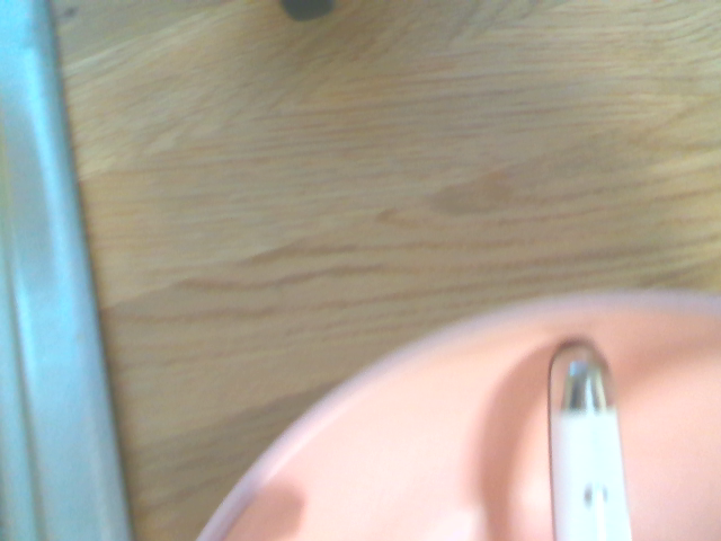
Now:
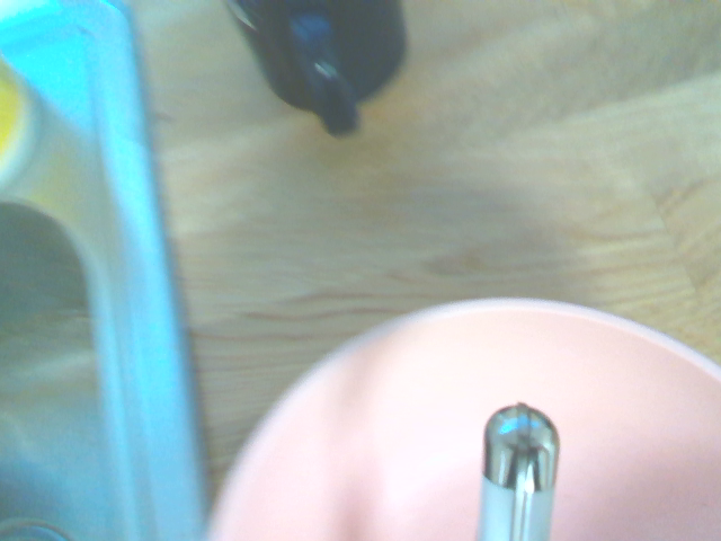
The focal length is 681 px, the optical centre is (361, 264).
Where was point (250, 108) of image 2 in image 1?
out of view
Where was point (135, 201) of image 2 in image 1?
[32, 130]
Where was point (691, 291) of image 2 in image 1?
out of view
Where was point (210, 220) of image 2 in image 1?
[133, 151]
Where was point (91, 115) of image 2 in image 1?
out of view
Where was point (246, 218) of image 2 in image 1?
[182, 146]
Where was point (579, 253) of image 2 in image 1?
[654, 171]
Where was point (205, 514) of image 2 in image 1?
out of view
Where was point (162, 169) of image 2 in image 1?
[67, 84]
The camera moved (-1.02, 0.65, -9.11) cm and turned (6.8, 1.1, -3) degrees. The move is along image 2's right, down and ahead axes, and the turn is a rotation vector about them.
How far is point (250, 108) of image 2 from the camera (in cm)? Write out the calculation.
Match in image 1: out of view, so can't triangulate
Depth by eye ≈ 36.2 cm
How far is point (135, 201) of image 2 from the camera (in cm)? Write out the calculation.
Match in image 1: (32, 130)
Lens distortion: small
With the camera's turn undone = (32, 130) rotated by (-6.8, -1.1, 3) degrees = (27, 194)
Parallax in x = 27 - 135 = -108 px
Pixels from centre = 27 - 361 = -334 px
Depth = (focal length × move right - pixels from centre × move ahead) / parallax = (681 × (-1.02) - (-334) × (-9.11)) / (-108) = (-694.62 - 3042.74) / (-108) = -3737.36 / (-108) = 34.6 cm
